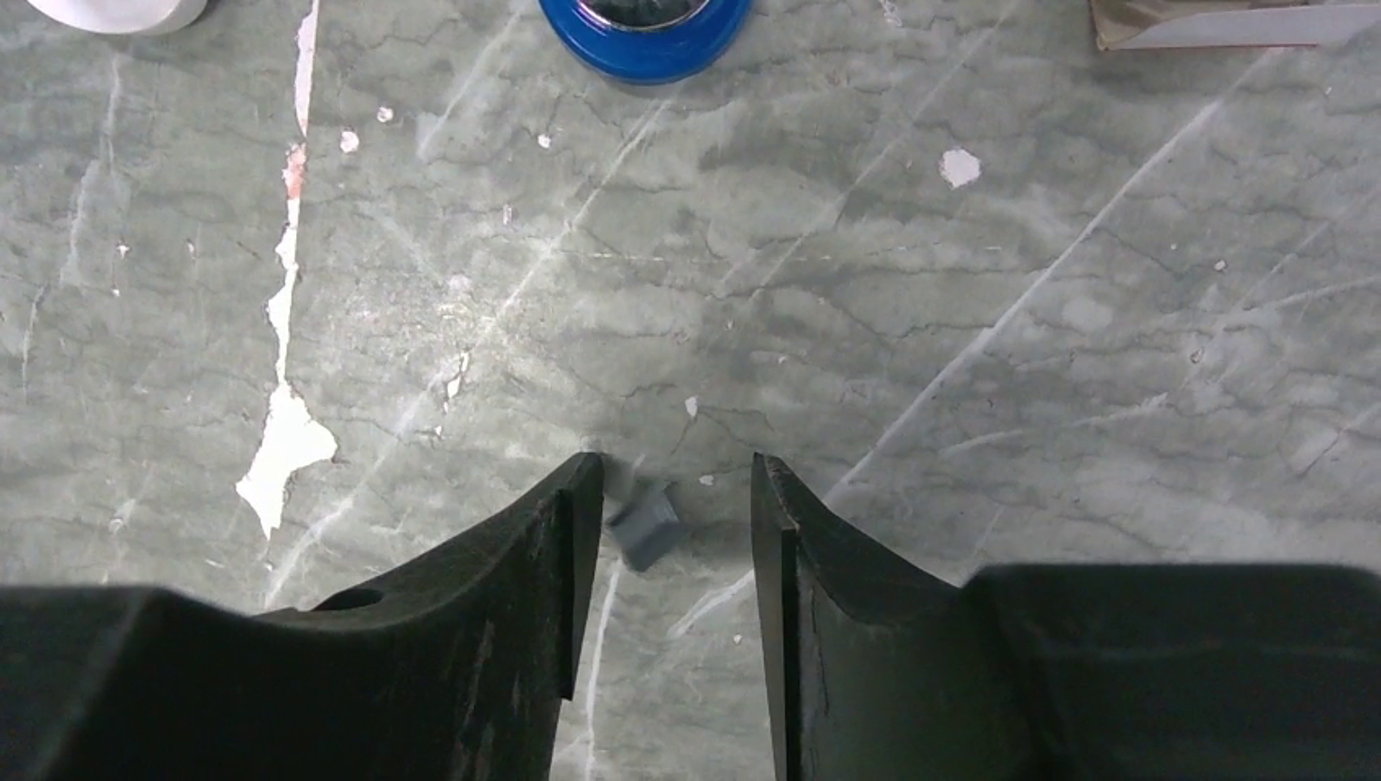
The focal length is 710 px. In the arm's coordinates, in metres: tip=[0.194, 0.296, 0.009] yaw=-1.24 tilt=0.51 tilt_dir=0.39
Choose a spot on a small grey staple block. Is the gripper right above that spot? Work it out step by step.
Small grey staple block: pixel (645, 527)
Going straight down, the gripper lands at: (677, 467)
Gap right in the picture ≈ -0.007 m
Gap up in the picture ≈ -0.015 m
Picture right, in the arm's axes = (cos(yaw), sin(yaw)) = (cos(-1.24), sin(-1.24)) = (0.325, -0.946)
Picture up, in the arm's axes = (-sin(yaw), cos(yaw)) = (0.946, 0.325)
Move = gap right × picture right + gap up × picture up = -0.007 × (0.325, -0.946) + (-0.015) × (0.946, 0.325) = (-0.016, 0.002) m
Target = tip + move = (0.194, 0.296) + (-0.016, 0.002) = (0.178, 0.298) m
Length of the move = √((-0.016)² + 0.002²) = 0.016 m
Lined up (within 0.02 m)? 0.016 < 0.02, so yes
